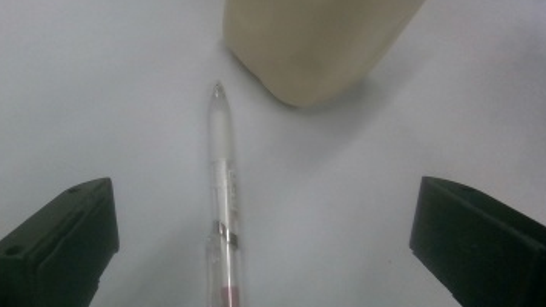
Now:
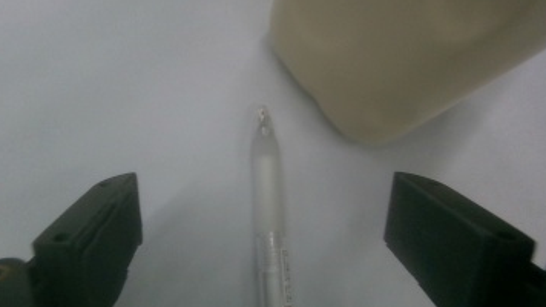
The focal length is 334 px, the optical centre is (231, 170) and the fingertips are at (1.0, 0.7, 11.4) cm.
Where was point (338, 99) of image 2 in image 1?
[271, 67]
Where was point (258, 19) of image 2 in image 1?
[215, 26]
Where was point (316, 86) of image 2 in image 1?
[256, 63]
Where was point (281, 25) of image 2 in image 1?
[229, 21]
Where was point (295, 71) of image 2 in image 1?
[241, 55]
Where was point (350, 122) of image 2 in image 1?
[282, 86]
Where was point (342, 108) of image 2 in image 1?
[275, 74]
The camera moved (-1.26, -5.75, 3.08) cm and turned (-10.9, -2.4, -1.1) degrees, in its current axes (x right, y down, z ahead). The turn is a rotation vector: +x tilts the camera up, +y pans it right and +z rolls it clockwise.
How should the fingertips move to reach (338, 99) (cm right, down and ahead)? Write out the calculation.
Match in image 1: (271, 67)
Lens distortion: small
Without the rotation = (271, 67) rotated by (10.9, 2.4, 1.1) degrees = (292, -8)
Shift in y = -8 - 99 = -107 px
Pixels from centre = -8 - 170 = -178 px
Depth = (focal length · move down - pixels from centre · move ahead) / shift = (334 · (-5.75) - (-178) · 3.08) / (-107) = (-1920.5 - (-548.24)) / (-107) = -1372.26 / (-107) = 12.8 cm
Right of the camera = (x - centre x) · depth / focal length = (338 - 231) · 12.8 / 334 = 4.1 cm
Down from the camera = (y - centre y) · depth / focal length = (99 - 170) · 12.8 / 334 = -2.7 cm
Offset = (right, down, depth) - fingertips = (4.1, -2.7, 12.8) - (1.0, 0.7, 11.4) = (3.1, -3.4, 1.4) cm
Between the fingers? no
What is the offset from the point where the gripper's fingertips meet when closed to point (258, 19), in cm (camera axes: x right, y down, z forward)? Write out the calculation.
Match in image 1: (215, 26)
Lens distortion: small
Without the rotation = (215, 26) rotated by (10.9, 2.4, 1.1) degrees = (232, -57)
Shift in y = -57 - 19 = -76 px
Pixels from centre = -57 - 170 = -227 px
Depth = (focal length · move down - pixels from centre · move ahead) / shift = (334 · (-5.75) - (-227) · 3.08) / (-76) = (-1920.5 - (-699.16)) / (-76) = -1221.34 / (-76) = 16.1 cm
Right of the camera = (x - centre x) · depth / focal length = (258 - 231) · 16.1 / 334 = 1.3 cm
Down from the camera = (y - centre y) · depth / focal length = (19 - 170) · 16.1 / 334 = -7.3 cm
Offset = (right, down, depth) - fingertips = (1.3, -7.3, 16.1) - (1.0, 0.7, 11.4) = (0.3, -8.0, 4.7) cm
Between the fingers? no
